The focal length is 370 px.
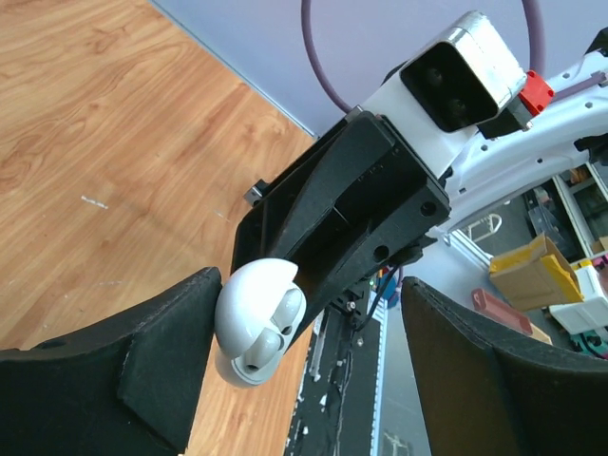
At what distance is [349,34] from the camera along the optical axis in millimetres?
663

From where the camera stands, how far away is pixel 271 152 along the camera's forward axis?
0.610 m

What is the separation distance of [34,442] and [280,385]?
1.264 ft

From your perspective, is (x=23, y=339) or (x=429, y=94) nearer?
(x=429, y=94)

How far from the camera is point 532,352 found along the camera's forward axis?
0.071 meters

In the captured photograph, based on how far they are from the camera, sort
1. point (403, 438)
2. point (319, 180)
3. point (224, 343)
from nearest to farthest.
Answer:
1. point (224, 343)
2. point (319, 180)
3. point (403, 438)

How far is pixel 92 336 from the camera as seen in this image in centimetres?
7.7

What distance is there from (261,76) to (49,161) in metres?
0.479

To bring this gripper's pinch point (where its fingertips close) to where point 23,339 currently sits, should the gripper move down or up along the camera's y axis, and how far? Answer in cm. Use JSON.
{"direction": "down", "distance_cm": 6.7}

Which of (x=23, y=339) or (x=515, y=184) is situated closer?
(x=23, y=339)

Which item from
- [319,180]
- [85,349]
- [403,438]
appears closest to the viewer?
[85,349]

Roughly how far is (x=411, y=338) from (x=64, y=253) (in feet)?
1.106

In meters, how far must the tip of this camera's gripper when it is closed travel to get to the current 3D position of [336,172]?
0.057

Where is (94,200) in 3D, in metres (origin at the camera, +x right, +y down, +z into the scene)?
(-0.223, -0.032, 0.381)

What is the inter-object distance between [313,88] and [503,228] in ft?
9.542

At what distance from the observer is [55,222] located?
34.7 cm

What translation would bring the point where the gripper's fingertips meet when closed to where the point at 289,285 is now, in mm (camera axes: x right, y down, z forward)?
(-7, 3, -2)

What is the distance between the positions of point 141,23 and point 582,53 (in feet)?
2.342

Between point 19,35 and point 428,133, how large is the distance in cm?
48.4

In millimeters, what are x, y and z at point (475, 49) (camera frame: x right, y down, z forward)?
(68, -75, 152)

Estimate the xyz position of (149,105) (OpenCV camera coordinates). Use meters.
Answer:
(-0.214, -0.167, 0.491)

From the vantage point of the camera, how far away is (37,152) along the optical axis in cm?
36.8

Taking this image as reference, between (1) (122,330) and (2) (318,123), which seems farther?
(2) (318,123)

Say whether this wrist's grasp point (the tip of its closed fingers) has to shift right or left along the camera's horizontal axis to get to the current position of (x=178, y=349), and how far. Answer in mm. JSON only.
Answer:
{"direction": "left", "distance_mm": 36}

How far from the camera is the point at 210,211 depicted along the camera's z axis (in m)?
0.471

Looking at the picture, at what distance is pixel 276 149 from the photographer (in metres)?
0.623

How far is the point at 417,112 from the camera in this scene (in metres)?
0.190
